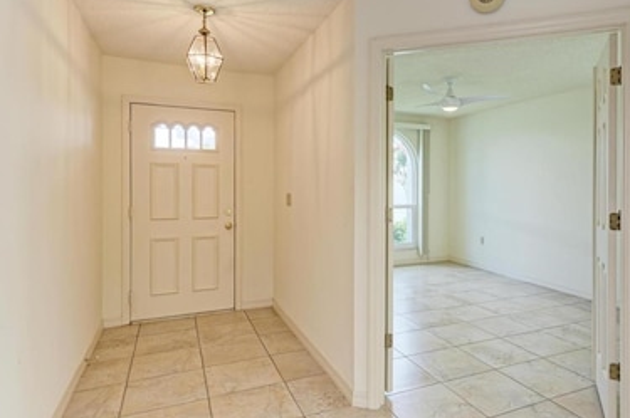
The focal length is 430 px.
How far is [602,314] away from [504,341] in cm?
117

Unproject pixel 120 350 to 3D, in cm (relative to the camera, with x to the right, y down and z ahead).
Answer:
(-138, 101, 349)

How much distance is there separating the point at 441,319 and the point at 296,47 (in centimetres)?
267

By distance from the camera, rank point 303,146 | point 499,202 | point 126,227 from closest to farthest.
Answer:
point 303,146 → point 126,227 → point 499,202

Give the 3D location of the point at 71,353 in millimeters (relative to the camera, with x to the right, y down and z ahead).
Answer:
(-1374, 822, 2811)

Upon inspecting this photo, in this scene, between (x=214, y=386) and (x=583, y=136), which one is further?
(x=583, y=136)

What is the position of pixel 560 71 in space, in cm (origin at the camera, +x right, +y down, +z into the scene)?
(226, -127, 363)

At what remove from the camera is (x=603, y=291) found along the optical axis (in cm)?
218

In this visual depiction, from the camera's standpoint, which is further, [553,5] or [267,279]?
[267,279]

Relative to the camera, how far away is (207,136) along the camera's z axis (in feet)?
13.8

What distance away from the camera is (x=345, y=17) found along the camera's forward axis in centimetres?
247

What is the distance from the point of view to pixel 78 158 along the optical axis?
9.83ft

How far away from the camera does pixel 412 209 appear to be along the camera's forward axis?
666cm

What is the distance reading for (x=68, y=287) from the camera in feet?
8.92

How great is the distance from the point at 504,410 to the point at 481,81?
3.04 metres

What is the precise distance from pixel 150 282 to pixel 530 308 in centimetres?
357

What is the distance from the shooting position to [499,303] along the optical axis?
4.33m

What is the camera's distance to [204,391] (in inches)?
108

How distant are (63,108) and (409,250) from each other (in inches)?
199

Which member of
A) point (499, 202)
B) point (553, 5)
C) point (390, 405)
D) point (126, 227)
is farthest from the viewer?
point (499, 202)

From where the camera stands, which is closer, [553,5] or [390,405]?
[553,5]

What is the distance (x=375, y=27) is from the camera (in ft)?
7.48

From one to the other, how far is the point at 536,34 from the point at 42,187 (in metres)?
2.41
